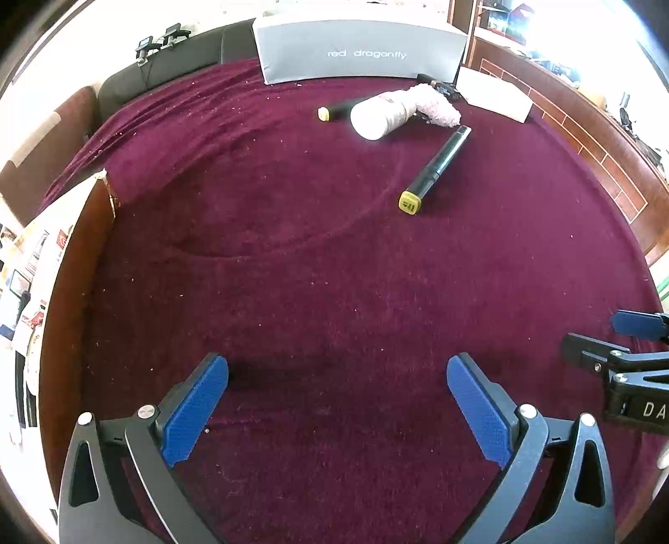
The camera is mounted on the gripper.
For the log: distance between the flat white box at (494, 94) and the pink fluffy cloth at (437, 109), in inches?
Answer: approx 6.1 in
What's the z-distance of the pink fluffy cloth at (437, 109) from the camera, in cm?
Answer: 18.0 cm from the camera.
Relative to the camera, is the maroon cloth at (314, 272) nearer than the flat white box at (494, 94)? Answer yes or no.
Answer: Yes.
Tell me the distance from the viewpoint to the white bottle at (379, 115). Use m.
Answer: The camera is 0.167 m from the white bottle at (379, 115).
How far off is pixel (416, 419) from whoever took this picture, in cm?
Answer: Depth: 9.6 cm.
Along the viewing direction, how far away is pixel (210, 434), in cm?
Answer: Roughly 9.3 cm from the viewpoint.
